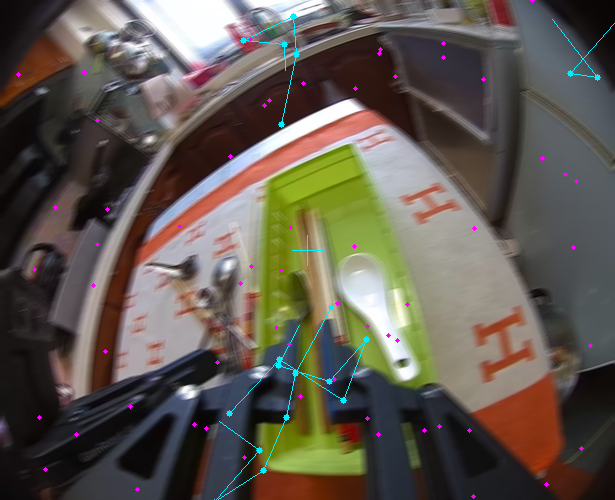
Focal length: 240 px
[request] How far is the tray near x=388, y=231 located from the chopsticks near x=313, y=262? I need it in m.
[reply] 0.088
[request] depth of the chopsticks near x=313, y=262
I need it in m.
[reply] 0.231
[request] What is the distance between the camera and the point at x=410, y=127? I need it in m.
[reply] 0.974
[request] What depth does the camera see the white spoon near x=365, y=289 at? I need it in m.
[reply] 0.192
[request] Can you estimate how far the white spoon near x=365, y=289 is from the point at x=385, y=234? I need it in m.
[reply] 0.060
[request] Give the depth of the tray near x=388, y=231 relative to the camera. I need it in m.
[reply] 0.164
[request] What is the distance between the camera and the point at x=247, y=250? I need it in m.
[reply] 0.303
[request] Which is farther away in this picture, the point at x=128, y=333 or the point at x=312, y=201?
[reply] point at x=128, y=333
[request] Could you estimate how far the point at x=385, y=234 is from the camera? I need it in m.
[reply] 0.214
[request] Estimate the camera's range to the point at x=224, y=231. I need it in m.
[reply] 0.357
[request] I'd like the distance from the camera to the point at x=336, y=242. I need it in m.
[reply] 0.240
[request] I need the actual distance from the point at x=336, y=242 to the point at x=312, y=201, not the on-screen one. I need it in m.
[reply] 0.076
